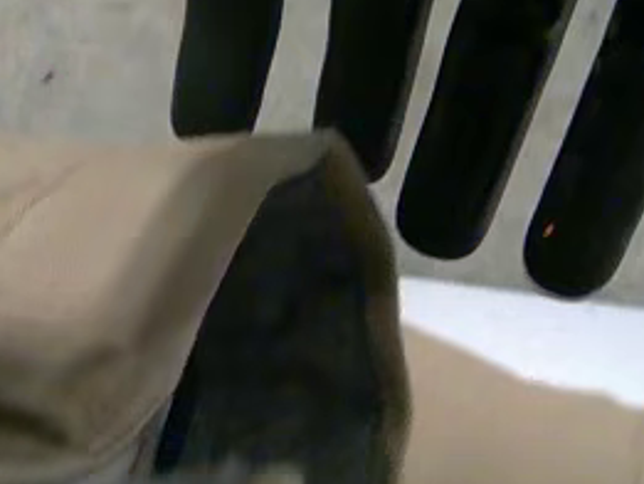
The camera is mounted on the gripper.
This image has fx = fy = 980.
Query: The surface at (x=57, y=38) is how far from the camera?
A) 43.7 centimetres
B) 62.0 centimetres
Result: B
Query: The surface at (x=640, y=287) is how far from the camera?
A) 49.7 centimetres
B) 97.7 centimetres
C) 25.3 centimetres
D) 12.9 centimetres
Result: A
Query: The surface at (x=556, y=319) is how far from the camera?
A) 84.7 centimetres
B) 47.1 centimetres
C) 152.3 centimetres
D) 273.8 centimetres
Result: B
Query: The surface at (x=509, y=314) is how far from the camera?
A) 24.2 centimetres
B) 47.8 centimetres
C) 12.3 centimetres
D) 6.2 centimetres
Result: B
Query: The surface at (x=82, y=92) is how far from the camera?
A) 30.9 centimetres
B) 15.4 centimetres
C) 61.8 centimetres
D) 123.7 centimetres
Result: C
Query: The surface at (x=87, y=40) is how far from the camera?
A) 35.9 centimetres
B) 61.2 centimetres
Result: B
